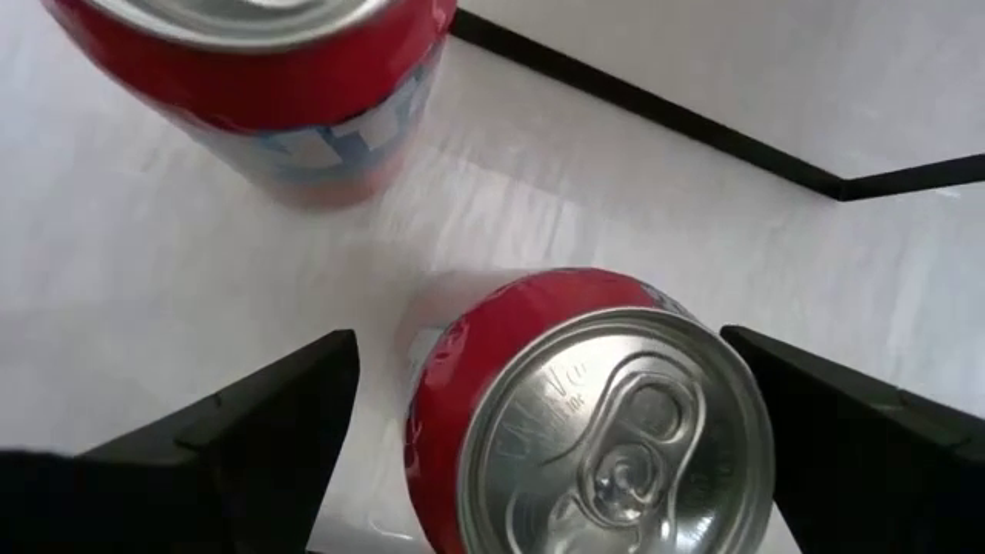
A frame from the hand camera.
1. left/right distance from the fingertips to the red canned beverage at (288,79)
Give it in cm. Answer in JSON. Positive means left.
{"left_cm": 3.7}
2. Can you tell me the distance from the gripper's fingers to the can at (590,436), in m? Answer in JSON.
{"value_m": 0.034}
